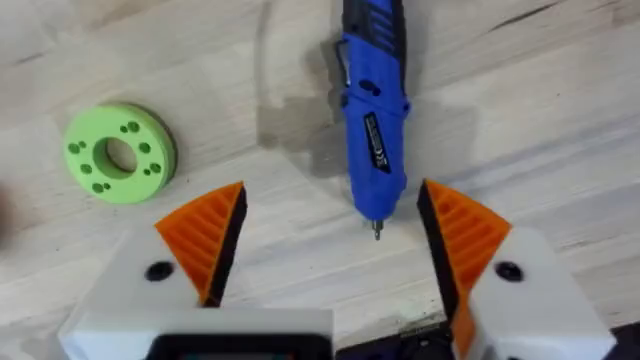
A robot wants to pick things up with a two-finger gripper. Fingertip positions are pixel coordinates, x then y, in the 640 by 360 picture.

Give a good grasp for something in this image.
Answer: [[85, 97], [123, 148]]

